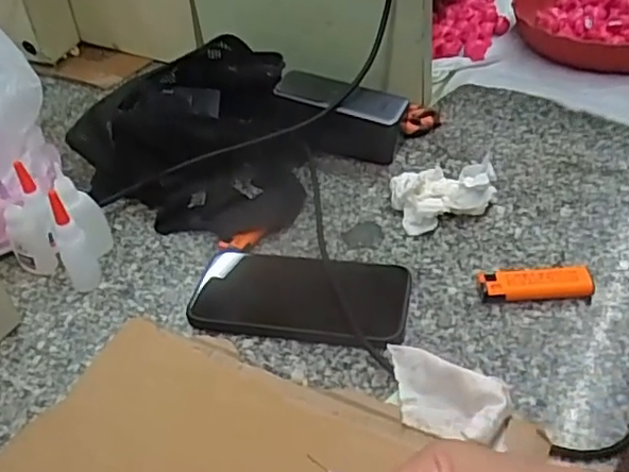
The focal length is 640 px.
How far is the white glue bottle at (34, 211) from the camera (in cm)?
54.7
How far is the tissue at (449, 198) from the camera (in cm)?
56.2
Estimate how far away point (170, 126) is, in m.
0.601
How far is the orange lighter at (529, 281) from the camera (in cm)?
48.3
